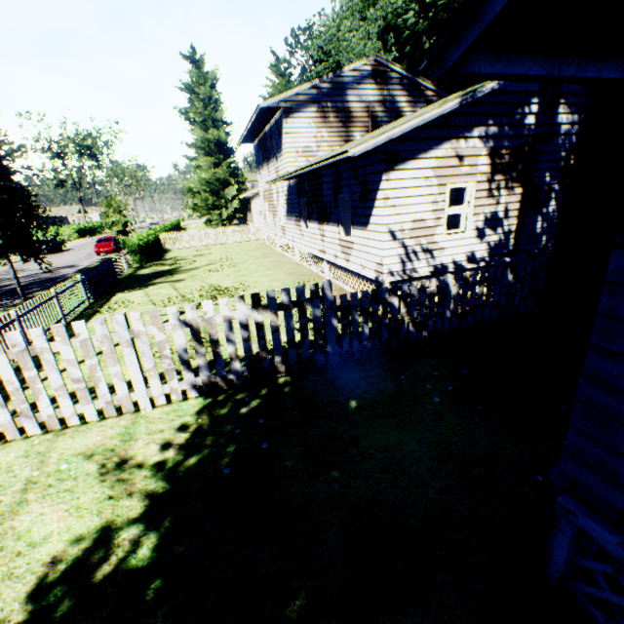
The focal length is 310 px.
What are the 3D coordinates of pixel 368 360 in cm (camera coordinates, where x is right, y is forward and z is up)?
(127, 707, -109)

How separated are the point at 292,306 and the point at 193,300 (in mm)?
7707

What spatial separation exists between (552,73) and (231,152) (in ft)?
152

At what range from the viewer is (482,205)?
9.70m

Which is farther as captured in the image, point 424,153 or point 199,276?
point 199,276

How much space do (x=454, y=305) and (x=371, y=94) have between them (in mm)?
15349

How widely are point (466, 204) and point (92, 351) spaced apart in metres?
19.3

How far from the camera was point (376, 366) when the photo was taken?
22.3ft

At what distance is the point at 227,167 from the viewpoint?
44.2 m

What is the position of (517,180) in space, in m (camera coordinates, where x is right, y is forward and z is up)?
(6.47, 9.84, 4.13)

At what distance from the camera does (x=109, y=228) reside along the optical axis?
28875 millimetres

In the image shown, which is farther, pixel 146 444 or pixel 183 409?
pixel 183 409

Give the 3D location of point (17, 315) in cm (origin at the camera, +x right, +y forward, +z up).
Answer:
(-809, 855, -9)

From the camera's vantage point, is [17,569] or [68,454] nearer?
[17,569]

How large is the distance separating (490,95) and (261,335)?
9.19 m

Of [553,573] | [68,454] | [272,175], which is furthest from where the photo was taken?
[272,175]

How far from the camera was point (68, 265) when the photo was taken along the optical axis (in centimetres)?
2523

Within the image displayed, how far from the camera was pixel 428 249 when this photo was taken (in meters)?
9.56

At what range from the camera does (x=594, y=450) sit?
2.33 m

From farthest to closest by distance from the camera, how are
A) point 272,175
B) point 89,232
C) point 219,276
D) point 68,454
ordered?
1. point 89,232
2. point 272,175
3. point 219,276
4. point 68,454

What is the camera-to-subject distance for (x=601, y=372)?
2195 millimetres

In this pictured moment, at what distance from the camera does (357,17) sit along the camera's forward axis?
91.9 feet

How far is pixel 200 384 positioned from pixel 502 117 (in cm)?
1082
